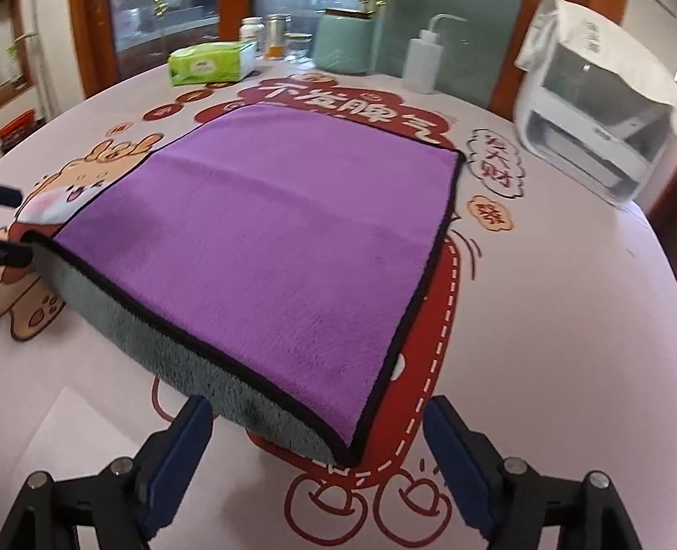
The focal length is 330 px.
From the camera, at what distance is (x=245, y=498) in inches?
4.73

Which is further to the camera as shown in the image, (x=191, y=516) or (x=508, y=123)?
(x=508, y=123)

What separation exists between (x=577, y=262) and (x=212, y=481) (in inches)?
14.43

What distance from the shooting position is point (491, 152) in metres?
0.401

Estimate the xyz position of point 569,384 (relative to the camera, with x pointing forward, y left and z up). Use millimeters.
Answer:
(183, -171, -73)

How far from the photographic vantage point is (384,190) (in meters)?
0.277

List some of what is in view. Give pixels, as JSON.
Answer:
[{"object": "white appliance", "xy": [599, 126]}]

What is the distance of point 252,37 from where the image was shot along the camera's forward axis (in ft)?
1.869

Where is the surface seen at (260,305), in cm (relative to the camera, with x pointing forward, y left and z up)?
(18.7, 4.6, -1.8)

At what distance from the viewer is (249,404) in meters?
0.130

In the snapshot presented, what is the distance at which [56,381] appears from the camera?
134 mm

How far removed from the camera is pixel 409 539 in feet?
0.380

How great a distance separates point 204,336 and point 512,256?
25.1 cm

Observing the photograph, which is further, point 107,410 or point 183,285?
point 183,285

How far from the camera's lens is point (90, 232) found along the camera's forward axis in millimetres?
207

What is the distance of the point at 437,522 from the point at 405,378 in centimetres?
8.2

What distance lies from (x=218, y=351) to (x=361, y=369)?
7.6cm
